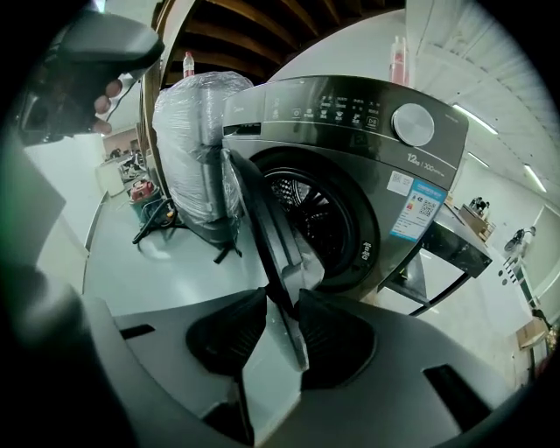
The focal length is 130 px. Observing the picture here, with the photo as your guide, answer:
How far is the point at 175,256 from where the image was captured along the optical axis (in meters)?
0.83

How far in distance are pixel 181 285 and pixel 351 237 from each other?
3.194ft

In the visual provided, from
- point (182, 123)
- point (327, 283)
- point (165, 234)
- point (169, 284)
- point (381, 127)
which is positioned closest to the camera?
point (381, 127)

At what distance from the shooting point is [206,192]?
2.252ft

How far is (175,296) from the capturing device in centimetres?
63.3

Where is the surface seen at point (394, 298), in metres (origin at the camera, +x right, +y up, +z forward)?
(0.792, -0.523, 0.697)

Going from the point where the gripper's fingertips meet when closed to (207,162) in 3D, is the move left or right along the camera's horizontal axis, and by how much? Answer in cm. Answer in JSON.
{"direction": "left", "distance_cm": 38.4}

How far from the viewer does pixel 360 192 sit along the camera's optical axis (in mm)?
218

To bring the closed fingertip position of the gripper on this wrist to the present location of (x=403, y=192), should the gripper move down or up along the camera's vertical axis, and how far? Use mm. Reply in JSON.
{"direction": "up", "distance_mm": 108}

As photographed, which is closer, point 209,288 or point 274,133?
point 274,133

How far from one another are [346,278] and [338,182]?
0.911 ft

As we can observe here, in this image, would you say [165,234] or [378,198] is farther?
[165,234]

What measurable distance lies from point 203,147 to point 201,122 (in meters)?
0.13

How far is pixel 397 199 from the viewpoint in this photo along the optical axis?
0.18 metres

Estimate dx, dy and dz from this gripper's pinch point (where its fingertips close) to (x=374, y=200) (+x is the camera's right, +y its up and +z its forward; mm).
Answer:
(172, 96, 100)

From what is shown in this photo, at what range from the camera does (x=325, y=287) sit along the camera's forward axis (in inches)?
16.57

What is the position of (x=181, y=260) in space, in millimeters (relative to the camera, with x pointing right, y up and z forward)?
(-743, -260, 821)

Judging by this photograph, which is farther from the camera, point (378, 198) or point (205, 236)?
point (205, 236)

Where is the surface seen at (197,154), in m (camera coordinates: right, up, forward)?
(-0.437, 0.363, 0.564)

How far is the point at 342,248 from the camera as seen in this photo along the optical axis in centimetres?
32.7

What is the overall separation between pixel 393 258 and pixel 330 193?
0.20 meters

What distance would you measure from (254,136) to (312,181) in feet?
0.61

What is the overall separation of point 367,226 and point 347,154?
145 mm

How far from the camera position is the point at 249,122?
0.909ft

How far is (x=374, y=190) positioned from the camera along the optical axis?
199 mm

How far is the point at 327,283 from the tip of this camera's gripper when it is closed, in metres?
0.37

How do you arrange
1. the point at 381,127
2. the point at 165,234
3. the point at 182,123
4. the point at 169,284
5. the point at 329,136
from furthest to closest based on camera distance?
the point at 165,234 → the point at 169,284 → the point at 182,123 → the point at 329,136 → the point at 381,127
